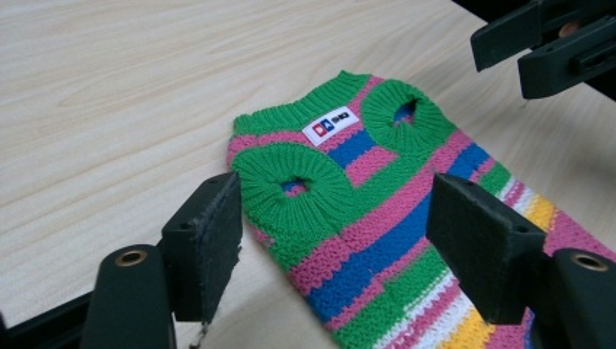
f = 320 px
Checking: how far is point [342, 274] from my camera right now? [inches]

Roughly 5.7 inches.

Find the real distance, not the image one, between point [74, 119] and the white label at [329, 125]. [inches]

About 5.6 inches, straight-line.

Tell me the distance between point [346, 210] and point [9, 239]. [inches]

About 5.9 inches apart.

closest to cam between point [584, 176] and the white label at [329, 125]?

The white label at [329, 125] is nearer the lens.

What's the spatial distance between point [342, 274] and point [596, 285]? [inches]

Around 3.9 inches.

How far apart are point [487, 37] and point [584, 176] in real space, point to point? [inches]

5.5 inches or so.

